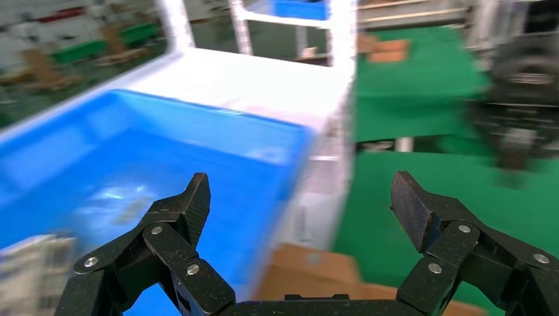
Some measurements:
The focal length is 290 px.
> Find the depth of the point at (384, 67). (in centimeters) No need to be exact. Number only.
149
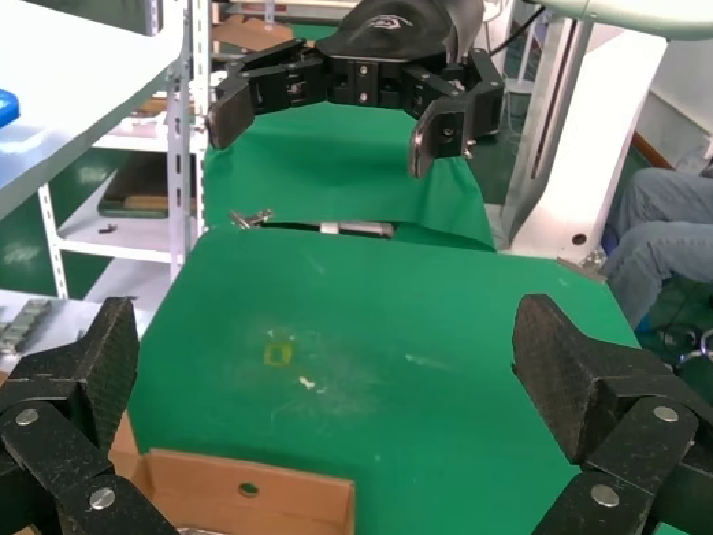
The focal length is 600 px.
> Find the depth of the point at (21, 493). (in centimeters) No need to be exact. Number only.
9
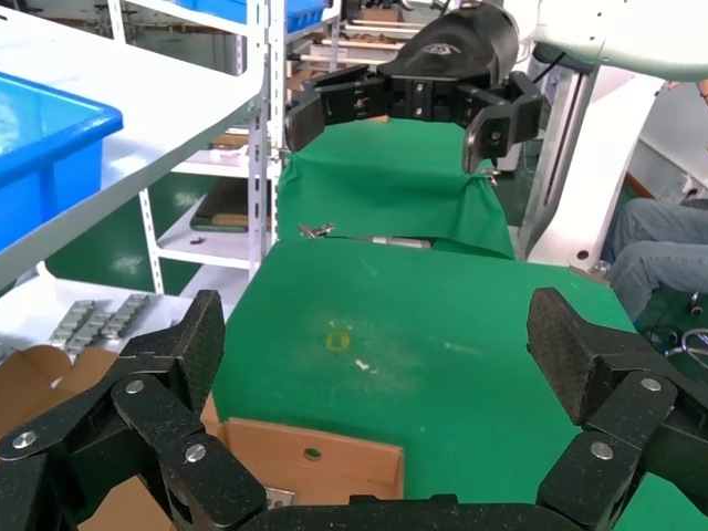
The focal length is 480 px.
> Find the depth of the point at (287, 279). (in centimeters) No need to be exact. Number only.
75
